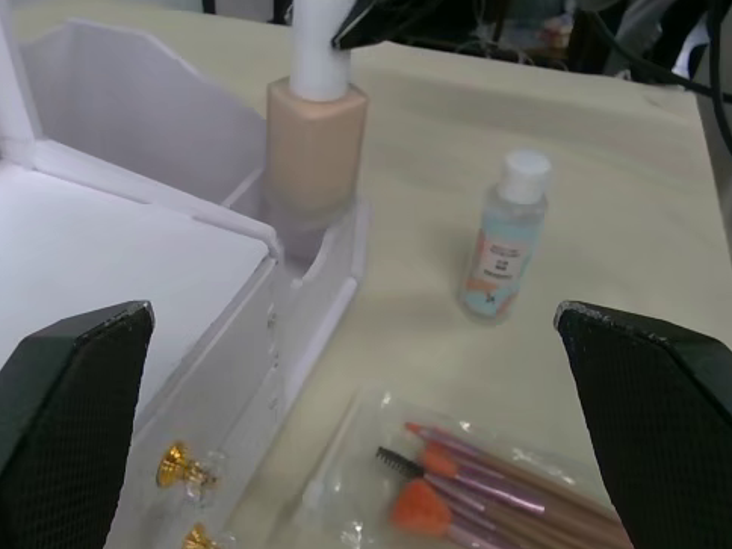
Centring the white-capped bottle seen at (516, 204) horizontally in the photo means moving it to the left.
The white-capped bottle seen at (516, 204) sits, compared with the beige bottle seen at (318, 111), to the right in the photo.
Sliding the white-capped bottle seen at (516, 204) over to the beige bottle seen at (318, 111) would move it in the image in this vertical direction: up.
